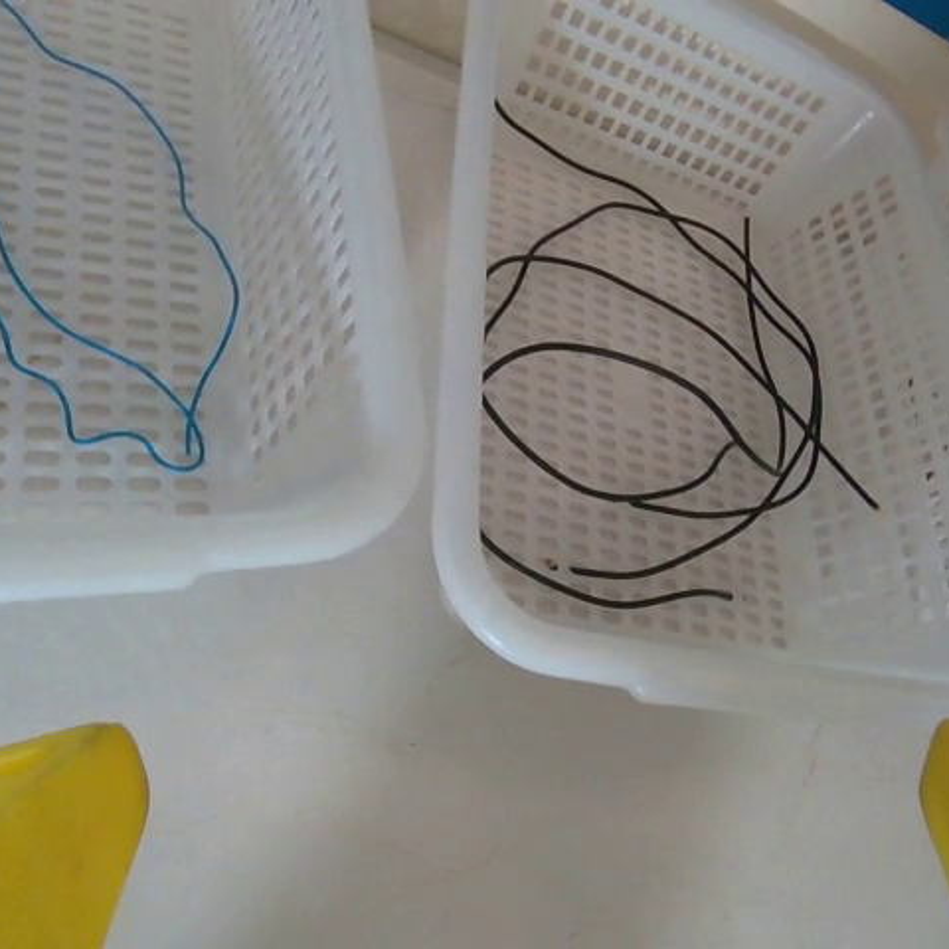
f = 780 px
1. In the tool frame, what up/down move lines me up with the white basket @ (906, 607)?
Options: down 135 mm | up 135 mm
down 135 mm
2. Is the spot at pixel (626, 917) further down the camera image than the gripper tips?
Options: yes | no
yes
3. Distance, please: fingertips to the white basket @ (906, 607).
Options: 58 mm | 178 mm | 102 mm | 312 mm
312 mm
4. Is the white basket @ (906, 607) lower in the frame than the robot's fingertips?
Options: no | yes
no
